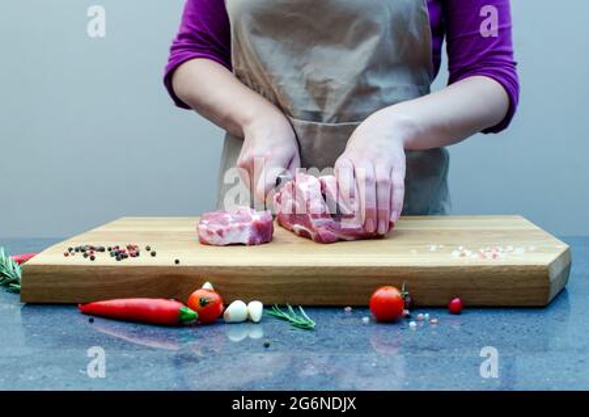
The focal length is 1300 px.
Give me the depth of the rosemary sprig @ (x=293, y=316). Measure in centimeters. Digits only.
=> 125.4
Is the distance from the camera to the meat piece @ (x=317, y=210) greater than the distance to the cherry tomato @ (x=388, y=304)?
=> yes
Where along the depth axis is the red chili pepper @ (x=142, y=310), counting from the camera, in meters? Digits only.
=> 1.239
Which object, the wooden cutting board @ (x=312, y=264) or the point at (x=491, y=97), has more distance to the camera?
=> point at (x=491, y=97)
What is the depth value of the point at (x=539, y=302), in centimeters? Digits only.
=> 129.7
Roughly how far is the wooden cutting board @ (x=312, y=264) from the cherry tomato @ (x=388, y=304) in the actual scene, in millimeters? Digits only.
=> 112
